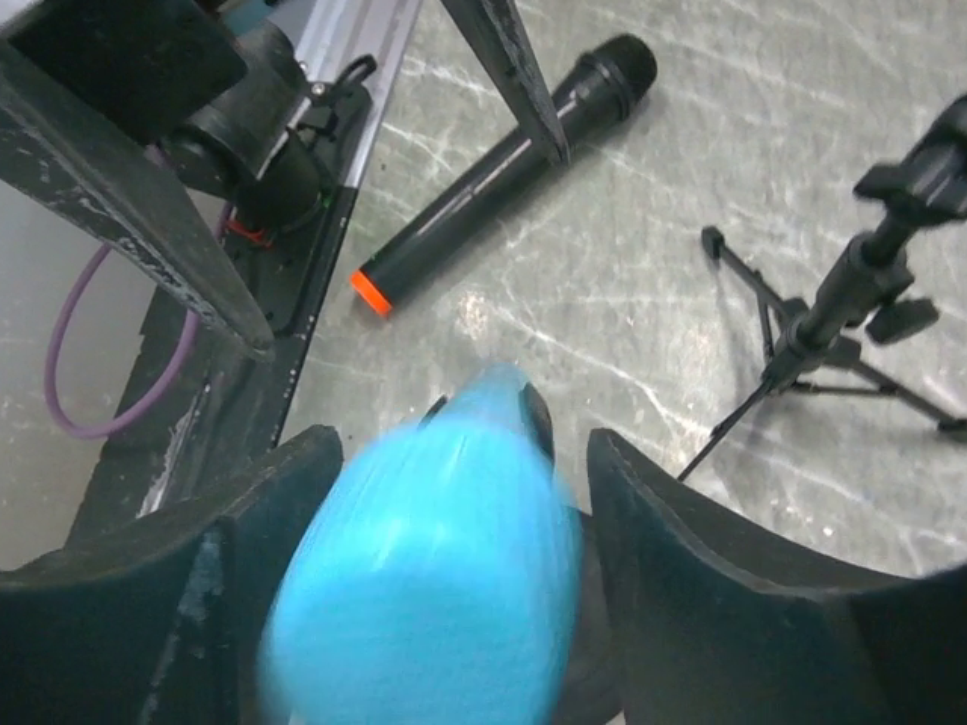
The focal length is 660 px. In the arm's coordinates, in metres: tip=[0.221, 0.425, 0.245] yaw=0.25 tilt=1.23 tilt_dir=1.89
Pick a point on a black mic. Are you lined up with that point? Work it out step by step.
Black mic: pixel (599, 91)
Going straight down, the gripper lands at: (554, 537)
Offset right in the picture ≈ 0.042 m
Offset up in the picture ≈ 0.269 m
Picture right, in the arm's axes = (cos(yaw), sin(yaw)) = (cos(0.25), sin(0.25)) = (0.969, 0.247)
Picture up, in the arm's axes = (-sin(yaw), cos(yaw)) = (-0.247, 0.969)
Move = offset right * picture right + offset up * picture up = 0.042 * (0.969, 0.247) + 0.269 * (-0.247, 0.969) = (-0.026, 0.271) m
New position = tip + move = (0.221, 0.425) + (-0.026, 0.271) = (0.195, 0.696) m
Length of the move = sqrt((-0.026)^2 + 0.271^2) = 0.272 m
Lined up (within 0.02 m)? 0.272 >= 0.02, so no
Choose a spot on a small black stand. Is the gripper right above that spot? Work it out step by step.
Small black stand: pixel (933, 188)
Going straight down, the gripper lands at: (554, 537)
Offset right in the picture ≈ 0.114 m
Offset up in the picture ≈ 0.058 m
Picture right, in the arm's axes = (cos(yaw), sin(yaw)) = (cos(0.25), sin(0.25)) = (0.969, 0.247)
Picture up, in the arm's axes = (-sin(yaw), cos(yaw)) = (-0.247, 0.969)
Move = offset right * picture right + offset up * picture up = 0.114 * (0.969, 0.247) + 0.058 * (-0.247, 0.969) = (0.096, 0.084) m
New position = tip + move = (0.221, 0.425) + (0.096, 0.084) = (0.317, 0.509) m
Length of the move = sqrt(0.096^2 + 0.084^2) = 0.128 m
Lined up (within 0.02 m)? 0.128 >= 0.02, so no
